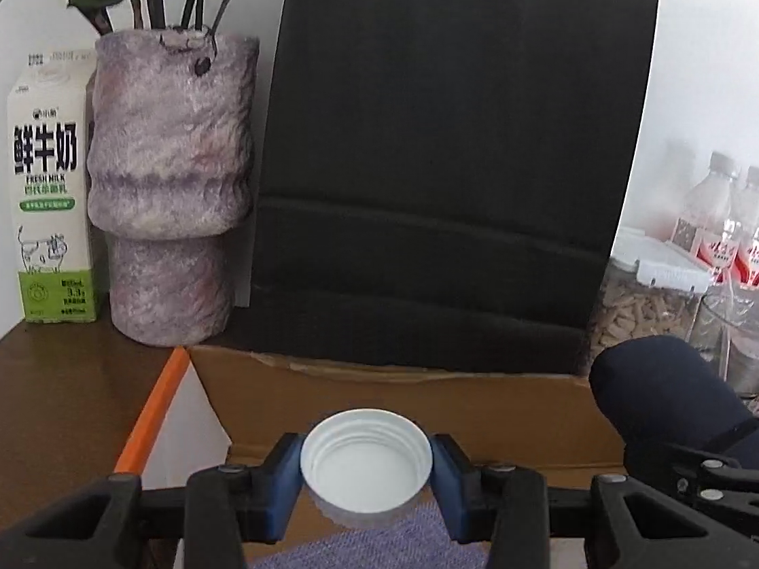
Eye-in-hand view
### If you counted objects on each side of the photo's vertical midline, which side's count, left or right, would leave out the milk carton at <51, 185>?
Right

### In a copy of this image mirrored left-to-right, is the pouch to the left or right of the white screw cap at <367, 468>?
Left

